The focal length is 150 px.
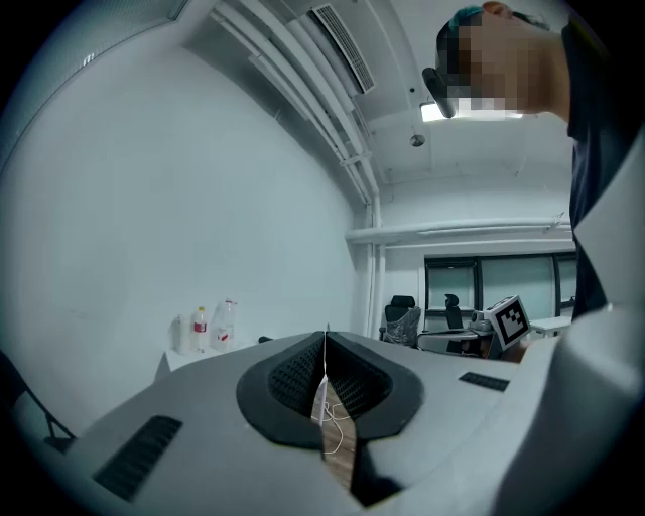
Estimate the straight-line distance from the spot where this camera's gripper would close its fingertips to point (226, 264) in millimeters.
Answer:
939

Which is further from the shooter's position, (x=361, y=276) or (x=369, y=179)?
(x=361, y=276)

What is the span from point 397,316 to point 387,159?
2.473 meters

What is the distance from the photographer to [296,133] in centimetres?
138.2

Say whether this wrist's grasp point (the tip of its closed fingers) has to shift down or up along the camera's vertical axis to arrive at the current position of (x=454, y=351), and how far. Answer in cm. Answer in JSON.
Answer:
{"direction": "down", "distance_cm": 9.7}

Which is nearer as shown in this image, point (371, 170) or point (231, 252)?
point (231, 252)

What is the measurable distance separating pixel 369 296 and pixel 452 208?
6.140 ft

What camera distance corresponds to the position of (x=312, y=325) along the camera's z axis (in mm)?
1534

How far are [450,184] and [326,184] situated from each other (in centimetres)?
205.4

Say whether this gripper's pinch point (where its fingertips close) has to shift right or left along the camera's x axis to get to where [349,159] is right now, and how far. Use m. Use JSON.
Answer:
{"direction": "right", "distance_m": 0.303}

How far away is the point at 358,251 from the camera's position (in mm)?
2586

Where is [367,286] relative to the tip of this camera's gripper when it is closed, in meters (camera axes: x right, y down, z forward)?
(0.651, 0.387, 2.109)

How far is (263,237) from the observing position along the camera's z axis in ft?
3.531

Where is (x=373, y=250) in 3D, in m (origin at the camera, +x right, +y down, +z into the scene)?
(0.780, -0.112, 2.313)

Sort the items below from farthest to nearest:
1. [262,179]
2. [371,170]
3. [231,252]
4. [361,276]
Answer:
[361,276]
[371,170]
[262,179]
[231,252]

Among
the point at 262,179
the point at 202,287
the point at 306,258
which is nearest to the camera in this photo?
the point at 202,287

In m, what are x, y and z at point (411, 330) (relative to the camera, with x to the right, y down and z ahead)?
(1.217, 1.004, 1.815)

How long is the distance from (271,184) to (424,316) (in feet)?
8.243

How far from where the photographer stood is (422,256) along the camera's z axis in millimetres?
2075

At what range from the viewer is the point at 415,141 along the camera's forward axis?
4.585 ft

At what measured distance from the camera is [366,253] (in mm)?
2517

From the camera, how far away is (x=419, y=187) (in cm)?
215.0

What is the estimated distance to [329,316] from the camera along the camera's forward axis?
5.929 ft

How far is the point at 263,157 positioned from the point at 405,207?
213.1 centimetres

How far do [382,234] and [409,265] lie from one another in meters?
0.681

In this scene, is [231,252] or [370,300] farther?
[370,300]

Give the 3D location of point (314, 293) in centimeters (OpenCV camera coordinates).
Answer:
(-9.2, 38.6, 159.0)
